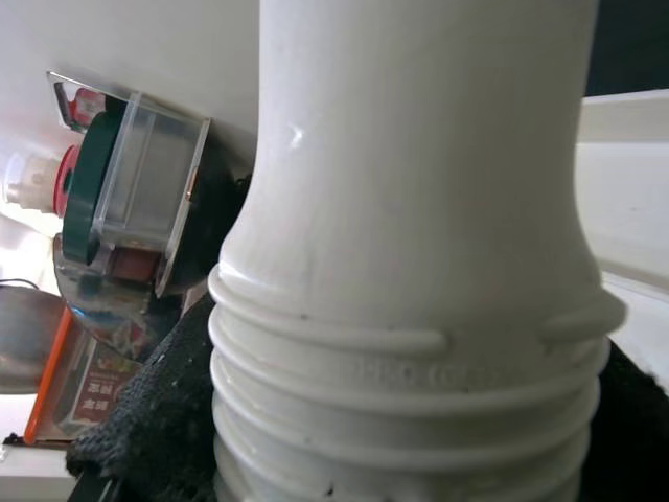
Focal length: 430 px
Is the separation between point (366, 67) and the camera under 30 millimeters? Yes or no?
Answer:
No.
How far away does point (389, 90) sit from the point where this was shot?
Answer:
Roughly 61 millimeters.
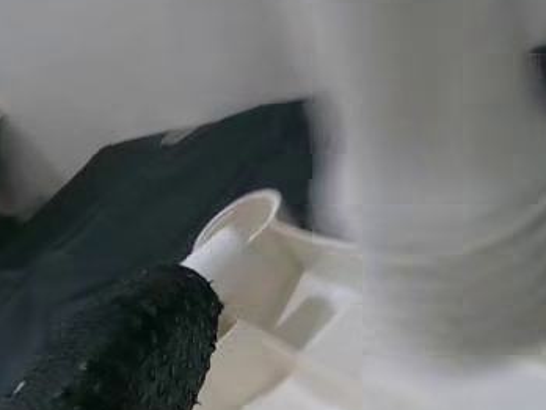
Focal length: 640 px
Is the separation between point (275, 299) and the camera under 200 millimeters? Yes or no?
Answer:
No.
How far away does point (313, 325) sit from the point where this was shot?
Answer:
Roughly 295 millimeters.
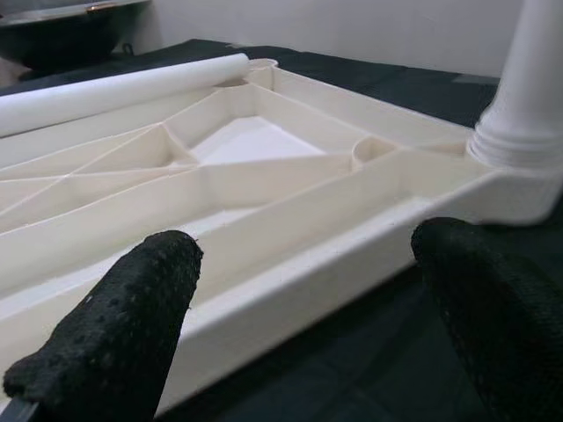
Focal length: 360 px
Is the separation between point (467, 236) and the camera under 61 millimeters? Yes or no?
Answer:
No.
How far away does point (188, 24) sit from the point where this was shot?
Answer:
Roughly 823 millimeters.
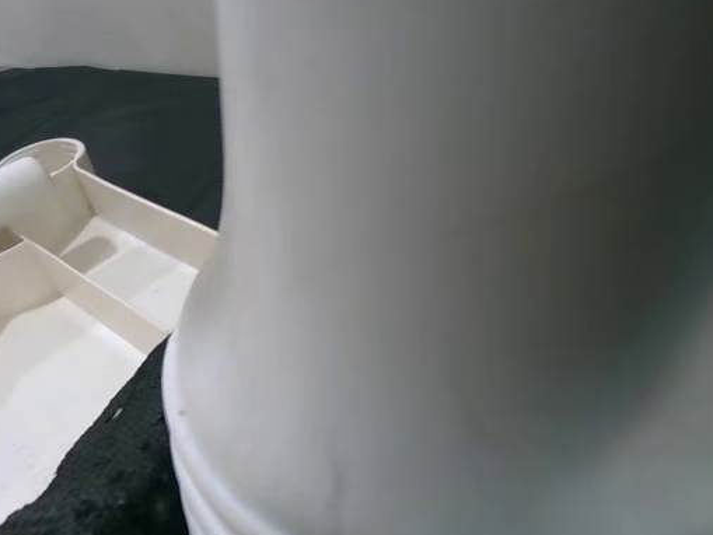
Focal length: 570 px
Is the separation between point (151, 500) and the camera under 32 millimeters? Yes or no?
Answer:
No.
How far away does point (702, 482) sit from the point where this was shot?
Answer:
Roughly 56 millimeters.
